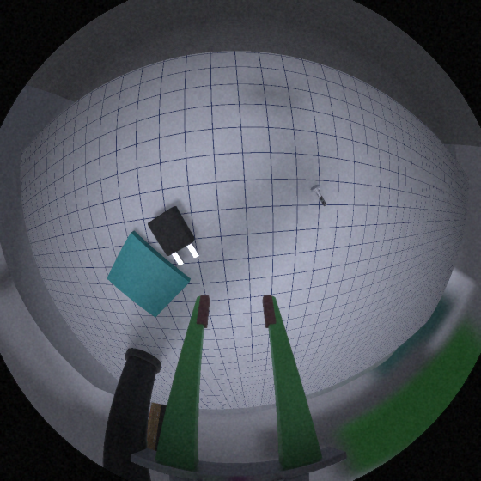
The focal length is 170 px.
fingertip-to-tile distance: 14.5cm
L/R of the point at (295, 345) w.r.t. gripper: right
forward gripper travel left to the plug: 7.6cm
gripper lateral delta to the bolt: right 9.1cm
the plug side relative to gripper (left/right): left
